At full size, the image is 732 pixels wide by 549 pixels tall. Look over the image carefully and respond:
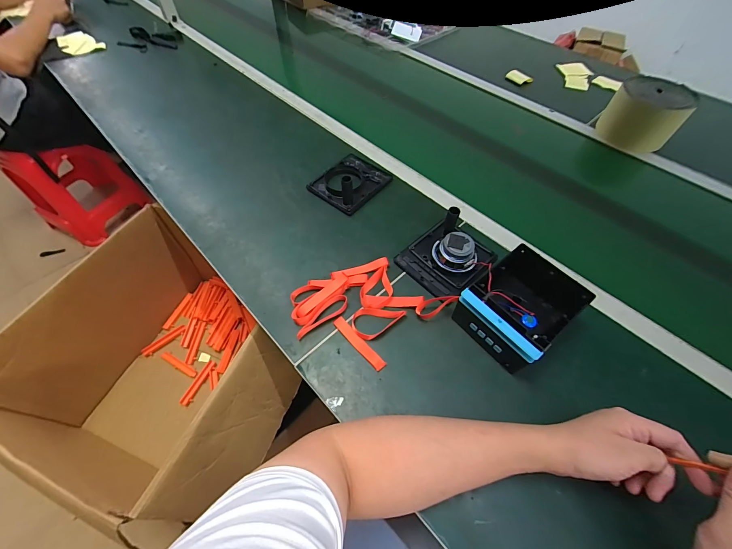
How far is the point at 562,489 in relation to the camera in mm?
362

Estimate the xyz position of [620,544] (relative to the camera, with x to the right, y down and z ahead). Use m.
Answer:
(0.265, 0.281, 0.329)

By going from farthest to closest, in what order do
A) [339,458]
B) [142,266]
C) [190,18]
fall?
[190,18]
[142,266]
[339,458]

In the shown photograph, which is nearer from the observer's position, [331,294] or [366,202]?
[331,294]

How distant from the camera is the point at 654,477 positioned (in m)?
0.315

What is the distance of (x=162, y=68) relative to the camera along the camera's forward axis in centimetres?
92.3

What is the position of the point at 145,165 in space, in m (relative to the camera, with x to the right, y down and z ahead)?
(-0.471, -0.232, 0.676)

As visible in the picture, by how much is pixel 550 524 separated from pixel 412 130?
112.1 cm

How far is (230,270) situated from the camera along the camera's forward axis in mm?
538

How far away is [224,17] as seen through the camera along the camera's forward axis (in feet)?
5.530

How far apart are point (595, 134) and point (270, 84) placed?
2.830 ft

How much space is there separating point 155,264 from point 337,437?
2.431 feet

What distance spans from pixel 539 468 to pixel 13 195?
234.4 centimetres

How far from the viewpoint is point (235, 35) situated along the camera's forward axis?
5.549 ft

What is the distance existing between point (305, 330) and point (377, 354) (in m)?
0.111

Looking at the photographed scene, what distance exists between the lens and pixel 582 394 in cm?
44.5

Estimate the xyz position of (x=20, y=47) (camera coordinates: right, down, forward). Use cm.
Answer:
(-96.8, -63.7, 88.5)

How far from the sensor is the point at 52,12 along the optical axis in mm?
1002

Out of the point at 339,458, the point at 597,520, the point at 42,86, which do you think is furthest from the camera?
the point at 42,86

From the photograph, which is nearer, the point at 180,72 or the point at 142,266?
the point at 142,266

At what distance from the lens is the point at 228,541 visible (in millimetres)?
164

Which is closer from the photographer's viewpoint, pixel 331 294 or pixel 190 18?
pixel 331 294

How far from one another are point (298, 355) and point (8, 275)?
167.6 cm
